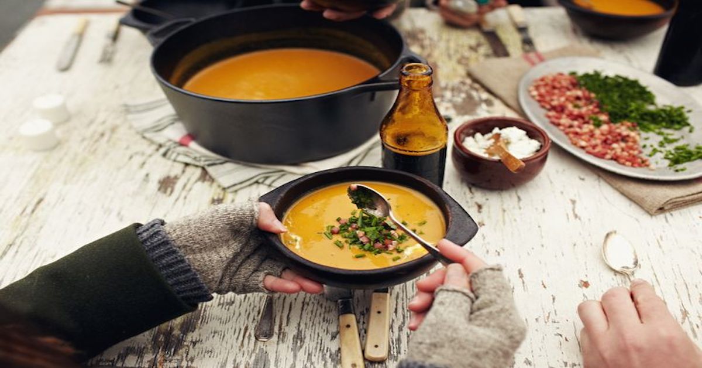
[request] What's the distance between the brown glass bottle located at <415, 127> and the striped kitchen towel located at <225, 167> (centimeters)? Round it.
[reply] The brown glass bottle located at <415, 127> and the striped kitchen towel located at <225, 167> are 29 cm apart.
[request] Depth-wise, which is further back, the striped kitchen towel located at <225, 167> or the brown glass bottle located at <415, 127>?
[reply] Checking the striped kitchen towel located at <225, 167> against the brown glass bottle located at <415, 127>, the farther from the camera turns out to be the striped kitchen towel.
[request] Distance of the spot at <167, 241> from the lens (centimeters)? Round it.
[reply] The distance from the camera to the spot at <167, 241> comes out to 76 cm.
[request] distance from camera to the bowl of soup located at <336, 209> (centimeters)? Round it.
[reply] The distance from the camera to the bowl of soup located at <336, 209> is 83 cm.
[request] checking depth order, the spot at <313, 38> or the spot at <213, 151> nearer the camera?
[reply] In this photo, of the spot at <313, 38> and the spot at <213, 151>, the one closer to the camera is the spot at <213, 151>.
[request] How distant is the bowl of soup located at <336, 209> from the spot at <167, 241> (centimeters)? Round it.
[reply] The segment joining the spot at <167, 241> and the bowl of soup located at <336, 209> has a length of 18 cm.
[request] Looking at this photo, what's the depth of the spot at <227, 272> (centimeters)? Round it.
[reply] The spot at <227, 272> lies at roughly 79 cm from the camera.
[request] Checking: how far is the spot at <213, 151> from the spot at <227, 272> (centimeters)? Round it.
[reply] distance from the spot at <213, 151> to the spot at <227, 272> is roughly 30 cm
